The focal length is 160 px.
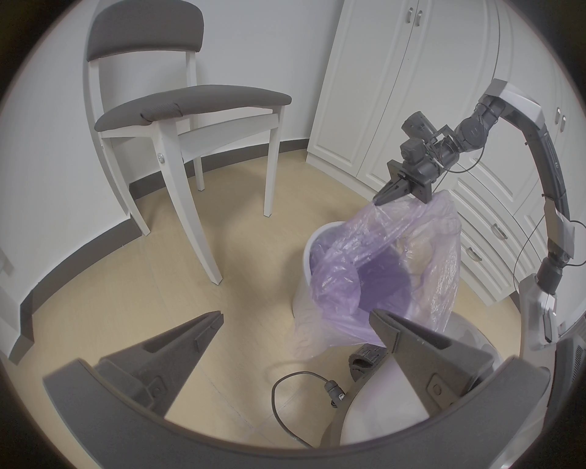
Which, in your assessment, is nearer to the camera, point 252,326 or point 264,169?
point 252,326

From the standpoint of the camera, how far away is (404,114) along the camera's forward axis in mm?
516

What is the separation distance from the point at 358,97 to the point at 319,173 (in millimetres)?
518

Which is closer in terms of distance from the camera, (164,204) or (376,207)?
(376,207)

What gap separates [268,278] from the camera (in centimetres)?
46.9

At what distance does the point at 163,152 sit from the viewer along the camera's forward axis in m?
0.14

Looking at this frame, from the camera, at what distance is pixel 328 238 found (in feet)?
1.06

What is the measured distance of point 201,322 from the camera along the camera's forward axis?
0.07 metres

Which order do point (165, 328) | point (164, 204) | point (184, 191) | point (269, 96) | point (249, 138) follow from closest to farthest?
point (184, 191) < point (269, 96) < point (165, 328) < point (164, 204) < point (249, 138)

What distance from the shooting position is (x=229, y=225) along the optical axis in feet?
1.90

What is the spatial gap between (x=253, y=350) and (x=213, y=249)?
33.5 centimetres

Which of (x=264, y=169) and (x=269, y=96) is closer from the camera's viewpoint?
(x=269, y=96)

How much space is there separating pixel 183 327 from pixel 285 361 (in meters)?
0.37

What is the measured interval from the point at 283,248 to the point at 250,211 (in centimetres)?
22.9

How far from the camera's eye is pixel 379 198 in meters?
0.27

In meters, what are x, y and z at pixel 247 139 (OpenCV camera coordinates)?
(-0.275, -0.595, 0.873)

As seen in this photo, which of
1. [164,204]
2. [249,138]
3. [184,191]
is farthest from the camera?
[249,138]

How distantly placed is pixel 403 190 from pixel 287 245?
0.41 meters

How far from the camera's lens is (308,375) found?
305 mm

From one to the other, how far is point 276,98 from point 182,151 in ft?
0.78

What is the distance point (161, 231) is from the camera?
1.621 feet

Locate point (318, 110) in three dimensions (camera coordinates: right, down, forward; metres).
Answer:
(0.161, -0.766, 0.808)

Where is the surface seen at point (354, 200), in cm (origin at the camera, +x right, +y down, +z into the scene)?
(35.8, -19.9, 86.3)
